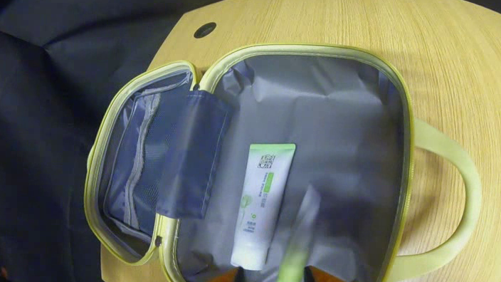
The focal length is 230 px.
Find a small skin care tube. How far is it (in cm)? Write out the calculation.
Location: (269, 163)
Endpoints: (241, 199), (279, 209)
Size in pixels = √((279 - 241)² + (209 - 199)²) = 39 px
True size ≈ 4.2 cm
Distance = focal length × true size / size in pixels = 230 × 4.2 / 39 = 24.8 cm
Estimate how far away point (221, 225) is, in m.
0.258
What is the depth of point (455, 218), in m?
0.183
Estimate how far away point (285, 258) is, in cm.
22.4
